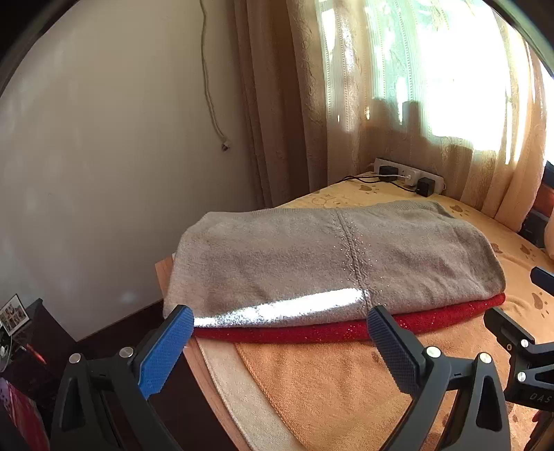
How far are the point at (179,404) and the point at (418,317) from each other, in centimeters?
roughly 84.8cm

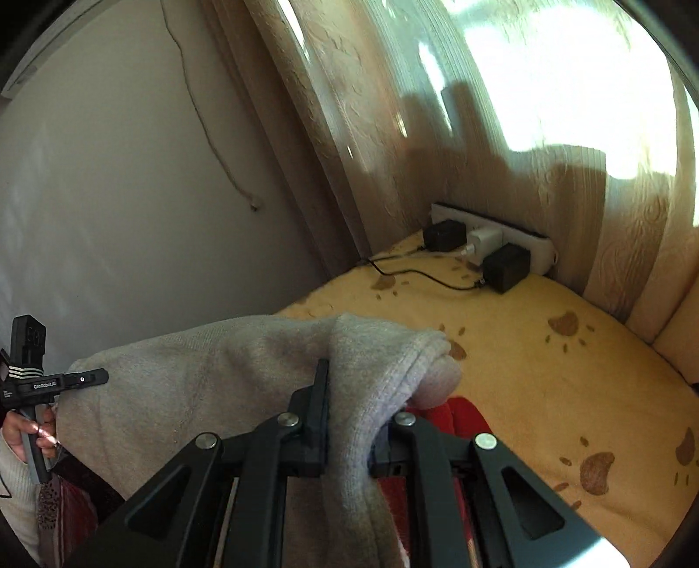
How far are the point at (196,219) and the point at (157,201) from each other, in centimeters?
roughly 16.1cm

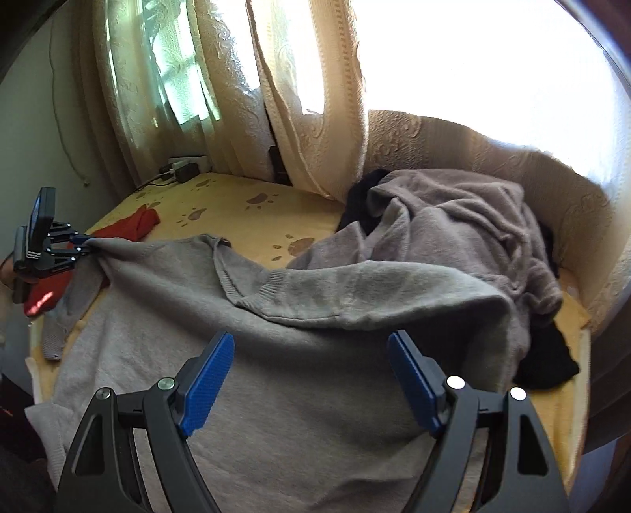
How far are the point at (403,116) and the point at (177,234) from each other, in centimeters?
roughly 43.9cm

